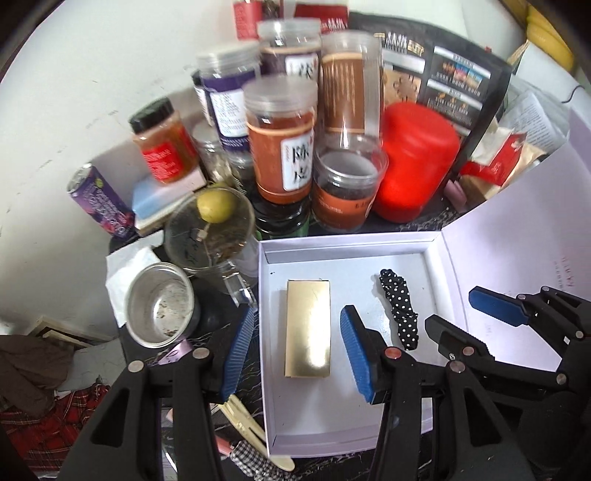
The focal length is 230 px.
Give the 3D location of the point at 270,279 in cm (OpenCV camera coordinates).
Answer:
(-2.9, 3.5, 27.3)

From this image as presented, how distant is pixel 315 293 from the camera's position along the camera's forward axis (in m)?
0.226

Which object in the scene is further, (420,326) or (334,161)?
(420,326)

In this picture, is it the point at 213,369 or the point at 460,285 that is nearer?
the point at 213,369

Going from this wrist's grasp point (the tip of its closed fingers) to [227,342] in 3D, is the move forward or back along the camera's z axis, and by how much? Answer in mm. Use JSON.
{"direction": "back", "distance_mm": 44}

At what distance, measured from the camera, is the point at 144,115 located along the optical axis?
0.183 meters

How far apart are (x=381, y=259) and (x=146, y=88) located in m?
0.385

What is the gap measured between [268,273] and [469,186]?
1.130 feet

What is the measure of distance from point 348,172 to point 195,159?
20.4cm

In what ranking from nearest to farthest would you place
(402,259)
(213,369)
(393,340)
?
1. (213,369)
2. (393,340)
3. (402,259)

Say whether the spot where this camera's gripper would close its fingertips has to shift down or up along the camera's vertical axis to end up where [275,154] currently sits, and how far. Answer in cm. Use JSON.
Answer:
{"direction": "up", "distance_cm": 11.2}

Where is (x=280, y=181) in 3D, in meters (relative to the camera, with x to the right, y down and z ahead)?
(-0.013, -0.063, 0.200)

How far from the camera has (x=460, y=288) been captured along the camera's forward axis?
0.204 m

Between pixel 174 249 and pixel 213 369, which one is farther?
pixel 174 249

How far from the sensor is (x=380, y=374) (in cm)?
6.8

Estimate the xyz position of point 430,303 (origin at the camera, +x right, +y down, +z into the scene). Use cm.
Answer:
(17.7, 7.0, 25.2)

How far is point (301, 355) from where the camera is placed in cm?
19.9

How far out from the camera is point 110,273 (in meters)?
0.276

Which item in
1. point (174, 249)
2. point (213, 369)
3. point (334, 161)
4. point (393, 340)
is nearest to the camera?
point (213, 369)

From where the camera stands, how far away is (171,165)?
24.4 cm

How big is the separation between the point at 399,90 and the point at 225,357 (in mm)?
350

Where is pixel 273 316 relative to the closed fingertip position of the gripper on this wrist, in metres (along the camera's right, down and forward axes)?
(-0.024, 0.042, 0.122)

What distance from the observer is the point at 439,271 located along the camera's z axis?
9.60 inches

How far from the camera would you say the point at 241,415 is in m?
0.184

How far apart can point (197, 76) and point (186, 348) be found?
12.69 inches

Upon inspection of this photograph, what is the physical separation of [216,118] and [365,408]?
34.5 centimetres

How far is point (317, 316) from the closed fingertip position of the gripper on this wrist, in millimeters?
93
